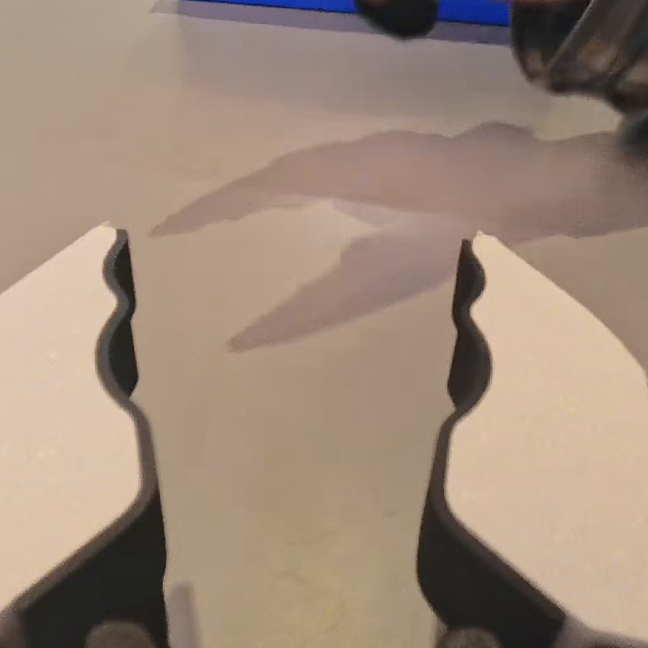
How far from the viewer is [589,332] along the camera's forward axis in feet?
0.331

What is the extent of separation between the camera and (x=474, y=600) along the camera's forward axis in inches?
2.89

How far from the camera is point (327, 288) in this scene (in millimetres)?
285

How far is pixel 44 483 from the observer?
0.242ft

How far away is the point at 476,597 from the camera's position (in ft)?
0.240

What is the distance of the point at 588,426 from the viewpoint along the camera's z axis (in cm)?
8.5

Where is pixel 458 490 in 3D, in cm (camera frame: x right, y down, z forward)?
(1.5, 1.8, 7.6)

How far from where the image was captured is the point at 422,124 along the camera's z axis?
36.9cm

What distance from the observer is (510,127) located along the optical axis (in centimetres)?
36.6

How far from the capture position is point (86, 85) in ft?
1.320

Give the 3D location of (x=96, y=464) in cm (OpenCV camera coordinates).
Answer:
(-2.6, 1.6, 7.6)
